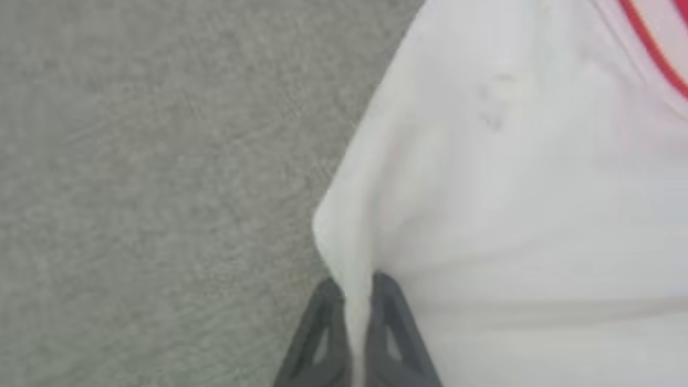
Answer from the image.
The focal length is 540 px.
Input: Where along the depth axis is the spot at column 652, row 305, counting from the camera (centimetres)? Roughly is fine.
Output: 10
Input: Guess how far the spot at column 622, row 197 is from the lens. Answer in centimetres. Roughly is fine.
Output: 11
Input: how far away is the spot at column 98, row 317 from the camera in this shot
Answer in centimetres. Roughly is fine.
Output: 12
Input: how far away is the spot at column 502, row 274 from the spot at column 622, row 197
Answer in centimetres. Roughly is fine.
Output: 3
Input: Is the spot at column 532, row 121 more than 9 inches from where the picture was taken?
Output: no
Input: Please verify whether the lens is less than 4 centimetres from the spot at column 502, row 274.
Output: no
